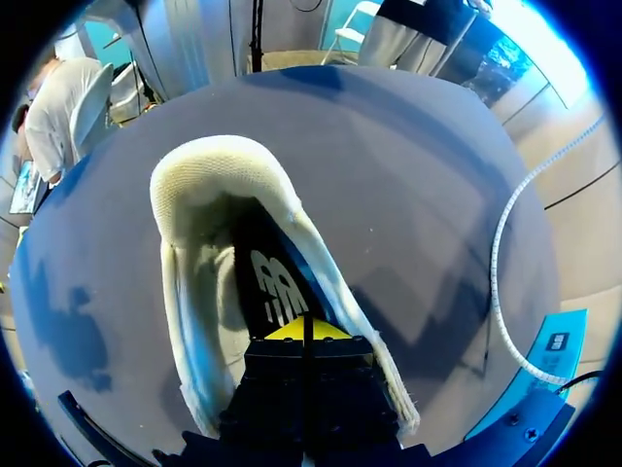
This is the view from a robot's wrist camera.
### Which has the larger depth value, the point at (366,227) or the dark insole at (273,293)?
the point at (366,227)

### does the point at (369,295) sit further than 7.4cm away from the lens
yes

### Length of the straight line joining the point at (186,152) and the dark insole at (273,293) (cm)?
~9.1cm

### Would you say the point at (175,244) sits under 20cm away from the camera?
yes

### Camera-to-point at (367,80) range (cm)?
~25.6cm

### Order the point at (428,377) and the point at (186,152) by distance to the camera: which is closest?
the point at (186,152)

